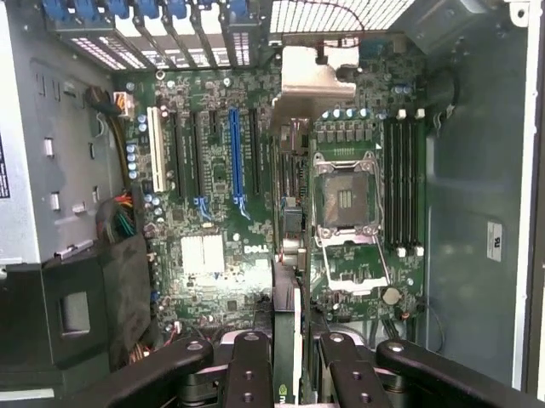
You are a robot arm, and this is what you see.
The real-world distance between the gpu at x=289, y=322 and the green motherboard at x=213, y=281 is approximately 0.259 m.
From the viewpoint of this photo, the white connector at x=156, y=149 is 0.343 m away.
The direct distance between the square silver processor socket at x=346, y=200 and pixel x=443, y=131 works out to 0.119 m.
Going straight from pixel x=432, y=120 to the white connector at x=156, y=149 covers 0.290 m.
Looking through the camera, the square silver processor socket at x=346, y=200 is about 0.368 m away.
